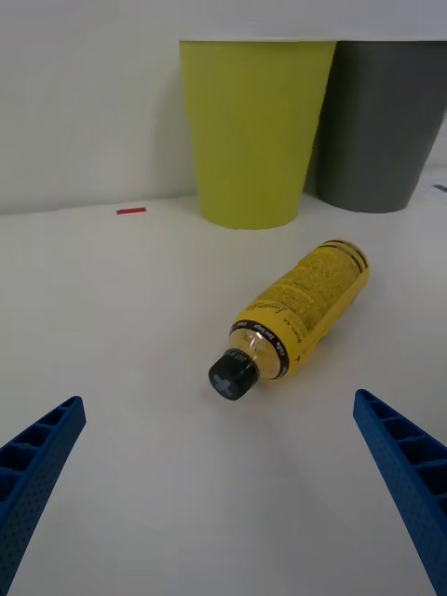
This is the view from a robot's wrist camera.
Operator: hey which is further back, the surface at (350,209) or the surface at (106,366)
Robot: The surface at (350,209) sits farther back.
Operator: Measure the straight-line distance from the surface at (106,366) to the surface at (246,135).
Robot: Close to 12.7 in.
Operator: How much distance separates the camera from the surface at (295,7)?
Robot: It's roughly 21.3 in from the lens.
